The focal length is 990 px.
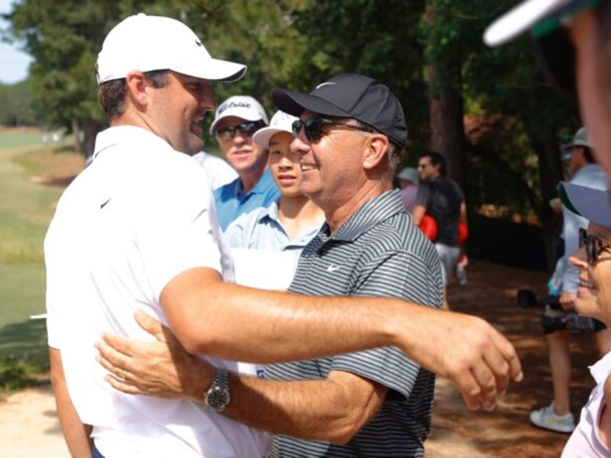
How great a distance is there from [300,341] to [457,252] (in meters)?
8.41

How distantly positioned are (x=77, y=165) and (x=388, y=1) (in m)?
36.9

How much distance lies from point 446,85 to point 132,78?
998 centimetres

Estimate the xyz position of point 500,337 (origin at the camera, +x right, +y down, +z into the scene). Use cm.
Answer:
(35, 19, 178)

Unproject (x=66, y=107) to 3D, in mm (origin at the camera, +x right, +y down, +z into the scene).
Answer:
(-6812, -3477, 28260)

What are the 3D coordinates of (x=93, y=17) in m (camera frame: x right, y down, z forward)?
(-5.47, -5.46, 25.57)

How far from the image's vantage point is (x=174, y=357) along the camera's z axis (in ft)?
6.86

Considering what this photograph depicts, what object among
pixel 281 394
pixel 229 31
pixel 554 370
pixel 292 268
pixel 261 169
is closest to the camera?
pixel 281 394

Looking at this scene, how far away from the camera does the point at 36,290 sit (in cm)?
1259

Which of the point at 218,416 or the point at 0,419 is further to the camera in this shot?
the point at 0,419

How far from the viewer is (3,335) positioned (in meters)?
10.00

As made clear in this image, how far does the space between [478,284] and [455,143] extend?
221 cm

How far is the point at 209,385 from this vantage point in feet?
7.02

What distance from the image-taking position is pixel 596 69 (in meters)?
0.95

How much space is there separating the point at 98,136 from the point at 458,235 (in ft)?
26.0

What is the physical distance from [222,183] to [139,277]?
12.2ft

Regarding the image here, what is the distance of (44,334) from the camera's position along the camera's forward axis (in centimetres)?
1024

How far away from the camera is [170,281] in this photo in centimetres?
196

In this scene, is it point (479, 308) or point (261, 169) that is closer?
point (261, 169)

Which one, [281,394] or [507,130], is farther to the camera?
[507,130]

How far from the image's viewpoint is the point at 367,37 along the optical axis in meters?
13.6

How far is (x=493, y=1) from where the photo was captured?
28.5 feet

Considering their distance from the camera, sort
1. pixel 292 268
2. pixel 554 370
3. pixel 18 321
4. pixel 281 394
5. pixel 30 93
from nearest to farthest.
pixel 281 394, pixel 292 268, pixel 554 370, pixel 18 321, pixel 30 93
